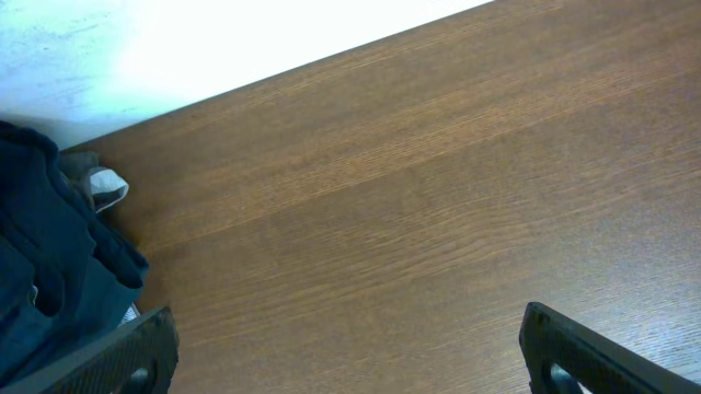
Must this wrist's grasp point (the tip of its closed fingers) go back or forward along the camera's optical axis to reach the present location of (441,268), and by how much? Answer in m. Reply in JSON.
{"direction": "forward", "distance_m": 0.236}

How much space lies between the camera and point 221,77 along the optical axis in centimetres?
37.4

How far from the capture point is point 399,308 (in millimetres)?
328

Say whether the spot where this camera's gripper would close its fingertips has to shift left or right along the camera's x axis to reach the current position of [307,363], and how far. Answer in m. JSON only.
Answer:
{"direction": "left", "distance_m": 0.040}

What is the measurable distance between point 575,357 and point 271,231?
12.21 inches

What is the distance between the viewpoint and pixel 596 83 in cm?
35.4

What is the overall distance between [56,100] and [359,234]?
0.315 metres

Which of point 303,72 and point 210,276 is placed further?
point 303,72

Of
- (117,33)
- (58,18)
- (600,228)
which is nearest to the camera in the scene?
(58,18)

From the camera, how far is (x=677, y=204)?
0.322 metres

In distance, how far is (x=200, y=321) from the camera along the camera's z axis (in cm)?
34.4

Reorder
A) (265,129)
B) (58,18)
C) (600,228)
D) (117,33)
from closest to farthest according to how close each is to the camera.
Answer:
(58,18) < (117,33) < (600,228) < (265,129)

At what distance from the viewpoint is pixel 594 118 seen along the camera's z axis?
34.7 centimetres

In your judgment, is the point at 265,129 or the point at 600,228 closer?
the point at 600,228

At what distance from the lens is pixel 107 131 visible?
400mm

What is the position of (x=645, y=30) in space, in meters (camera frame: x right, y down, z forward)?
(0.301, -0.172, 0.360)

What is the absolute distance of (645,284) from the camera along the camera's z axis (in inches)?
12.20

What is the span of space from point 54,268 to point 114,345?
324 millimetres

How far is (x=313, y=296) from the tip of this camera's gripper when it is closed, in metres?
0.252

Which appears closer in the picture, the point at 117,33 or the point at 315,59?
the point at 117,33

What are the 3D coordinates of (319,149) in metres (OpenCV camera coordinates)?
(-0.034, -0.050, 0.370)

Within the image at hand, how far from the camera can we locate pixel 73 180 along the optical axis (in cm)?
34.6

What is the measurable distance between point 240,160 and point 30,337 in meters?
0.230

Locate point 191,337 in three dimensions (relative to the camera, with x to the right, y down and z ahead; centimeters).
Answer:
(-15.5, 13.5, 34.1)

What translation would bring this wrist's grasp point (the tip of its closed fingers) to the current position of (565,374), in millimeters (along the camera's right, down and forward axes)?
(51, 8, -13)

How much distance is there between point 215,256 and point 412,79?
0.898 feet

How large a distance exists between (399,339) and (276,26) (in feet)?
1.021
